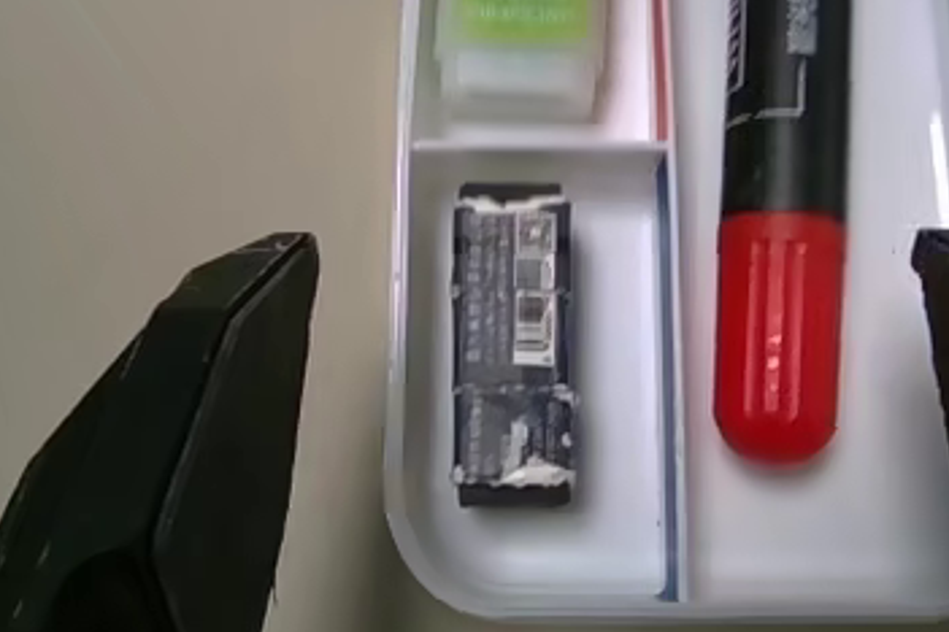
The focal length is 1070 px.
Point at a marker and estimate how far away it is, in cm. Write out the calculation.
Pixel: (785, 141)
Endpoints: (729, 63), (848, 68)
Size in the image = sqrt((848 - 729)^2 + (68 - 63)^2) = 119 px
Physical size: about 1.6 cm
Depth = focal length * physical size / size in the image = 1070 * 1.6 / 119 = 14.4 cm
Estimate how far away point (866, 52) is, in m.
0.158
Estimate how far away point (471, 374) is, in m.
0.139
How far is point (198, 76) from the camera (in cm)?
16.3
